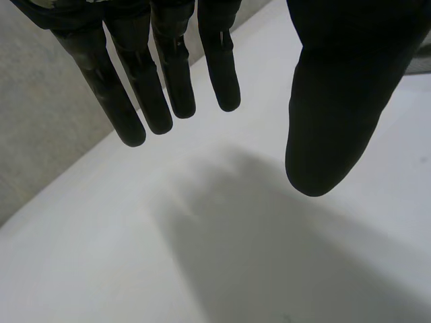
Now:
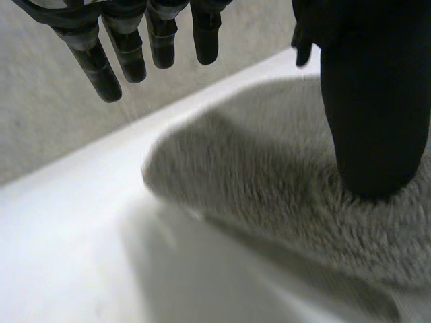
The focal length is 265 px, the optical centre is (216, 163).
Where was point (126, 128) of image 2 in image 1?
[191, 68]
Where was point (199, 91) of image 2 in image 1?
[251, 18]
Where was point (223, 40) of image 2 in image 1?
out of view
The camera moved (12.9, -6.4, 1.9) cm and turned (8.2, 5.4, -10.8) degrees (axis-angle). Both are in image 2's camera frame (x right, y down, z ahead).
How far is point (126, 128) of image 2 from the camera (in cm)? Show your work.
Match in image 1: (191, 68)
Lens distortion: small
Corrected for the turn = (191, 68) rotated by (-8.2, -5.4, 10.8) degrees = (181, 103)
Disparity in x = 181 − 126 = 55 px
Pixels from centre = 181 − 216 = -35 px
Depth = (focal length × move right − pixels from centre × move ahead) ÷ disparity = (265 × 12.9 − (-35) × 1.9) ÷ 55 = (3418.5 − (-66.5)) ÷ 55 = 3485 ÷ 55 = 63.4 cm
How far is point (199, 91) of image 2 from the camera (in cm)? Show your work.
Match in image 1: (251, 18)
Lens distortion: small
Corrected for the turn = (251, 18) rotated by (-8.2, -5.4, 10.8) degrees = (246, 71)
Disparity in x = 246 − 199 = 47 px
Pixels from centre = 246 − 216 = 30 px
Depth = (focal length × move right − pixels from centre × move ahead) ÷ disparity = (265 × 12.9 − 30 × 1.9) ÷ 47 = (3418.5 − 57) ÷ 47 = 3361.5 ÷ 47 = 71.5 cm
